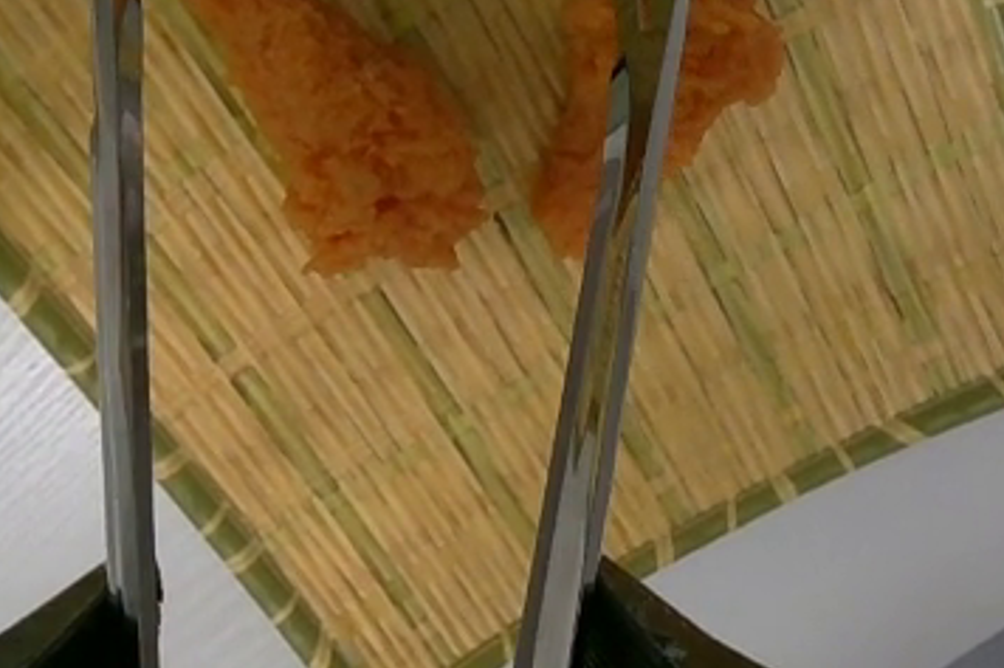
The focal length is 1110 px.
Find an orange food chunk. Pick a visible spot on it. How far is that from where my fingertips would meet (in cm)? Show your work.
Where the fingertips would meet: at (352, 574), depth ~ 14.9 cm
Orange food chunk: at (365, 131), depth ~ 19.3 cm
Ahead = object depth - fingertip depth = 19.3 - 14.9 = 4.4 cm
Right of the fingertips ~ 0.1 cm
Down from the fingertips ~ -7.1 cm
Total distance = sqrt(ahead**2 + right**2 + down**2) = sqrt(4.4**2 + 0.1**2 + (-7.1)**2) = 8.4 cm
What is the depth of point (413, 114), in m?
0.193
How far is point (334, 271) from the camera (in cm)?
21.6
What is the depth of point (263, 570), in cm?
26.4
